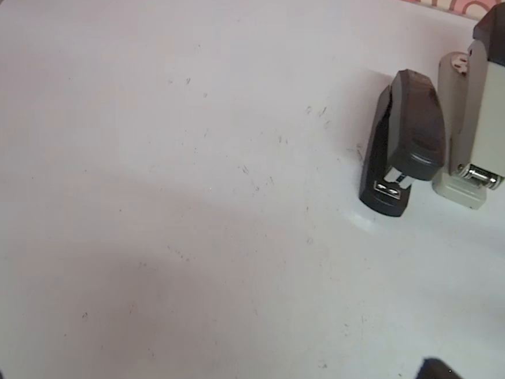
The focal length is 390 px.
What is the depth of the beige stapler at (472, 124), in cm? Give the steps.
True span ≈ 14.5 cm
Edges: (459, 203), (492, 8)
Span in the image = √((492 - 459)² + (203 - 8)²) = 198 px
Depth = focal length · true span / span in the image = 390 · 14.5 / 198 = 28.6 cm
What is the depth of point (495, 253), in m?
0.25
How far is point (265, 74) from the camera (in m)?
0.31
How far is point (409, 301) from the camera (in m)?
0.22
